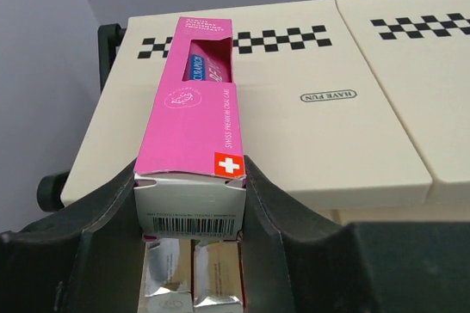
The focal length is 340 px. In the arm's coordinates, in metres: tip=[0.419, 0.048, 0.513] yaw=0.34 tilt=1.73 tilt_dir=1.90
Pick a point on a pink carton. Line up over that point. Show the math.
Pink carton: pixel (191, 119)
Spot straight below the gripper: (196, 161)
Offset right in the picture: about 0.001 m
Offset up in the picture: about 0.002 m
Picture right, in the arm's axes = (cos(yaw), sin(yaw)) = (cos(0.34), sin(0.34)) = (0.943, 0.333)
Picture up, in the arm's axes = (-sin(yaw), cos(yaw)) = (-0.333, 0.943)
Move = offset right * picture right + offset up * picture up = 0.001 * (0.943, 0.333) + 0.002 * (-0.333, 0.943) = (0.000, 0.002) m
Goal = tip + move = (0.419, 0.048) + (0.000, 0.002) = (0.419, 0.050) m
Length of the move = sqrt(0.000^2 + 0.002^2) = 0.002 m
Lined up before the move (within 0.02 m)? 0.002 < 0.02, so yes
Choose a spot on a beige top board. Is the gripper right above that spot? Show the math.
Beige top board: pixel (346, 141)
Spot straight below the gripper: (196, 161)
Offset right in the picture: about 0.092 m
Offset up in the picture: about 0.060 m
Picture right, in the arm's axes = (cos(yaw), sin(yaw)) = (cos(0.34), sin(0.34)) = (0.943, 0.333)
Picture up, in the arm's axes = (-sin(yaw), cos(yaw)) = (-0.333, 0.943)
Move = offset right * picture right + offset up * picture up = 0.092 * (0.943, 0.333) + 0.060 * (-0.333, 0.943) = (0.067, 0.087) m
Goal = tip + move = (0.419, 0.048) + (0.067, 0.087) = (0.486, 0.135) m
Length of the move = sqrt(0.067^2 + 0.087^2) = 0.110 m
Lined up (within 0.02 m)? 0.110 >= 0.02, so no
